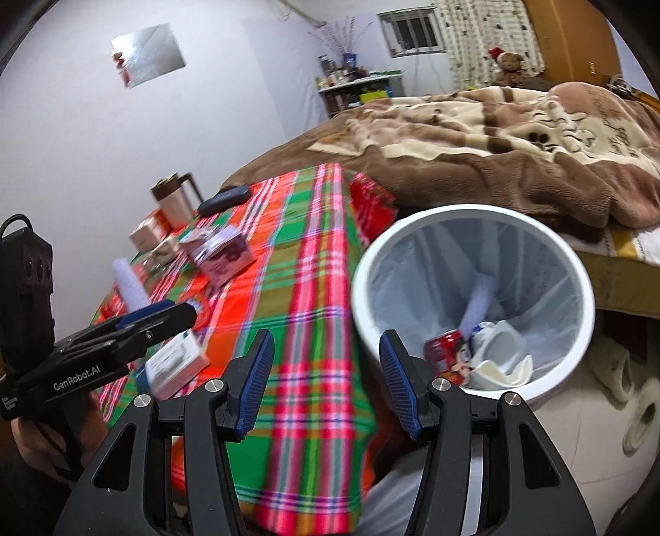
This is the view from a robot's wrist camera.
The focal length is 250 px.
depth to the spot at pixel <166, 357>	0.220 m
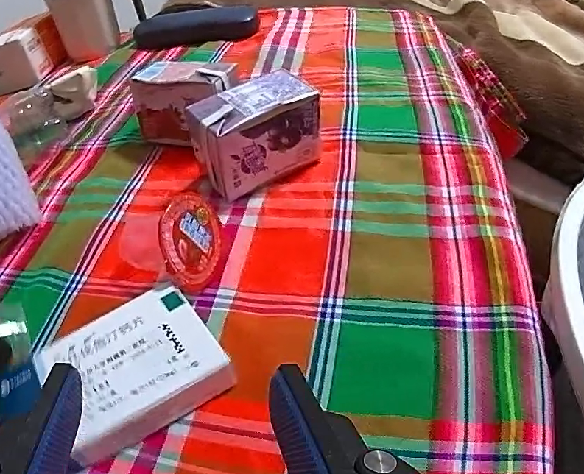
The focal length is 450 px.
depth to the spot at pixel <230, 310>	0.206 m
